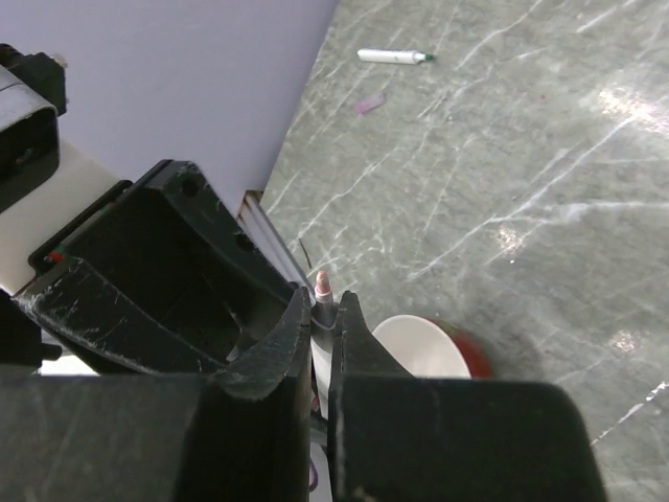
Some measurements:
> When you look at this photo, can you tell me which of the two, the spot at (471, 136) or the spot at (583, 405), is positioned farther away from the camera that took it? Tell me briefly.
the spot at (471, 136)
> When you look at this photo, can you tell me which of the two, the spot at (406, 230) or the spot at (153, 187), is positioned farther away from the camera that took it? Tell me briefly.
the spot at (406, 230)
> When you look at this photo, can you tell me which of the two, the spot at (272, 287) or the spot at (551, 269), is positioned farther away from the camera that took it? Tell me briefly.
the spot at (551, 269)
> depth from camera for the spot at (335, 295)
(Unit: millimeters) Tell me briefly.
Around 503 millimeters.
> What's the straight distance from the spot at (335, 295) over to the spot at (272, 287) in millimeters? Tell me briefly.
326 millimeters
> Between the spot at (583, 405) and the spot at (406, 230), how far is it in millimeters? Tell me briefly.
I get 212 millimeters.
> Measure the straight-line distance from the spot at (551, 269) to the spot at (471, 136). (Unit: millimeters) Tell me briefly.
I get 133 millimeters.
